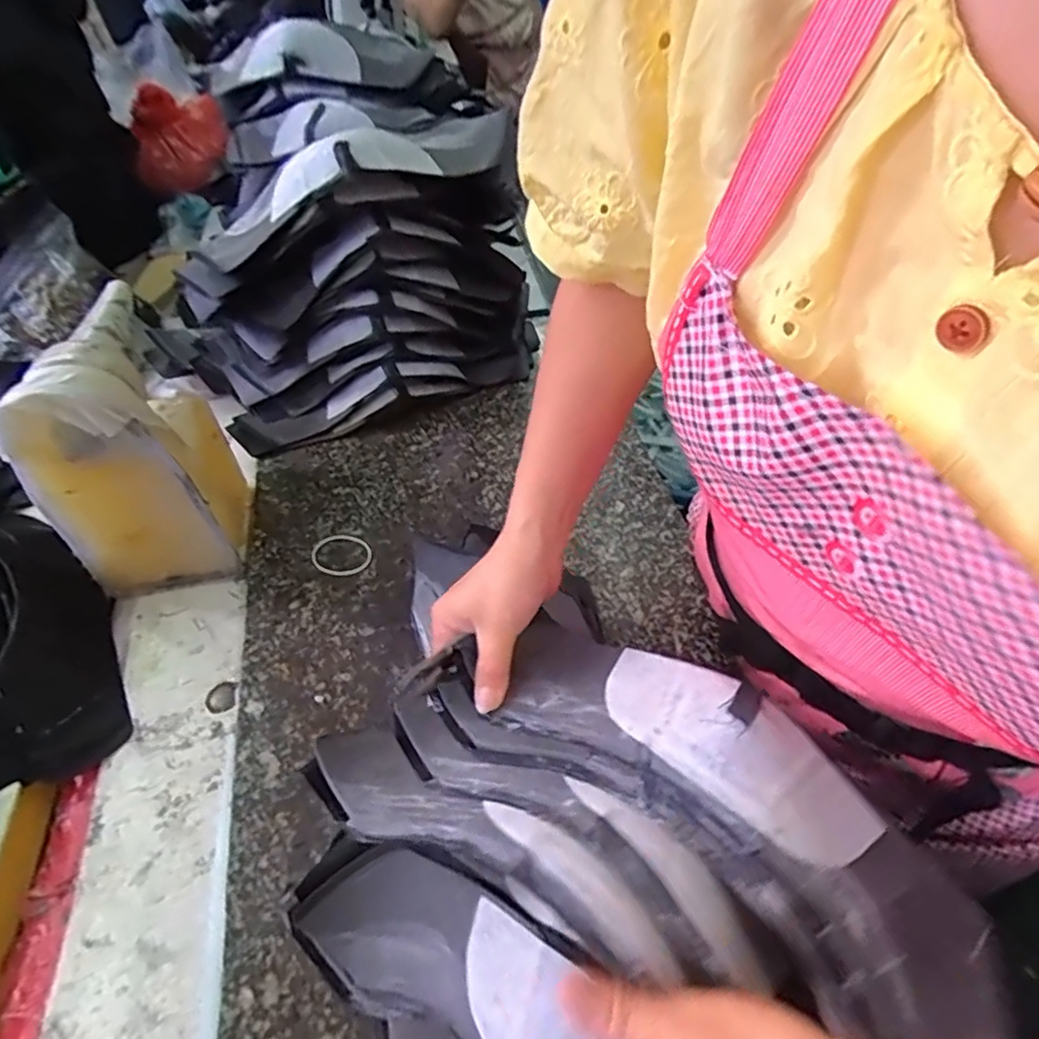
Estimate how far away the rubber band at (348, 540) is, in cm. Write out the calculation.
Opposite edges: (310, 556), (373, 555)
Real size ~ 5.5 cm
Apparent size = sqrt((373 - 310)**2 + (556 - 555)**2) = 63 px
Focal length ~ 610 px
Depth = focal length * real size / apparent size = 610 * 5.5 / 63 = 53.3 cm
